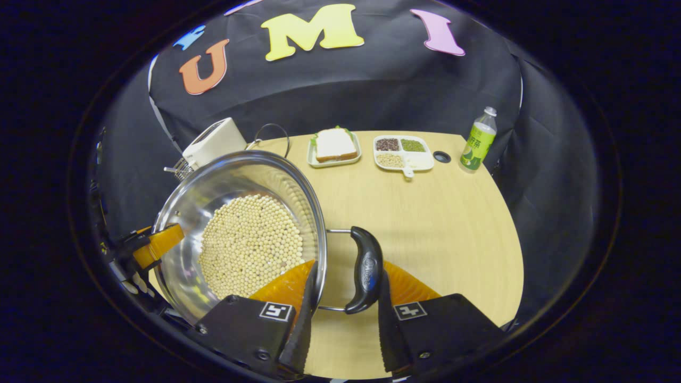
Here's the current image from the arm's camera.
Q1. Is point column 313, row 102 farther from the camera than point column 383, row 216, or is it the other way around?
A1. Point column 313, row 102

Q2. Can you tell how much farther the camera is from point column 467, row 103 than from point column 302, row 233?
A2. 27.3 cm

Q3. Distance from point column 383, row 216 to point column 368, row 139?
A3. 31.1 cm

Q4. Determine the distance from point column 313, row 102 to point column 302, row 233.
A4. 58.7 cm

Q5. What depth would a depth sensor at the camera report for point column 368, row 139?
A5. 51.9 cm

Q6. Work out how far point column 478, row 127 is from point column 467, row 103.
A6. 37.4 cm

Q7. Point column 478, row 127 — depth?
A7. 27.4 cm

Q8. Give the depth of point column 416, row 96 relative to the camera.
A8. 50.0 cm

